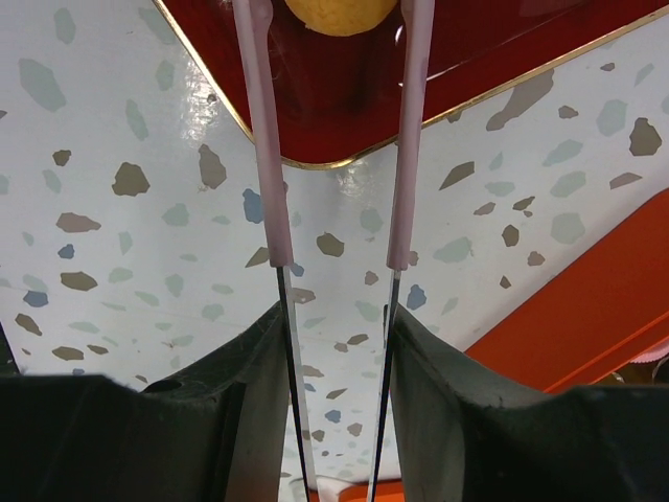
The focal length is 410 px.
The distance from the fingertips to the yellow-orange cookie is 9.5 cm.
